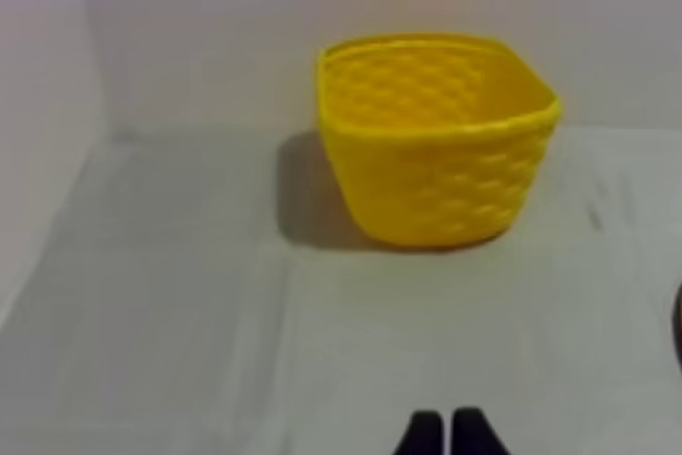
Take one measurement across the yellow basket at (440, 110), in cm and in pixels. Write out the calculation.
Real size ~ 17.2 cm
Opposite edges: (326, 147), (552, 131)
Size in the image = sqrt((552 - 326)**2 + (147 - 131)**2) = 227 px
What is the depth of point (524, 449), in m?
0.361
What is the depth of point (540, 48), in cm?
63.9
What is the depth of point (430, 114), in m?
0.638
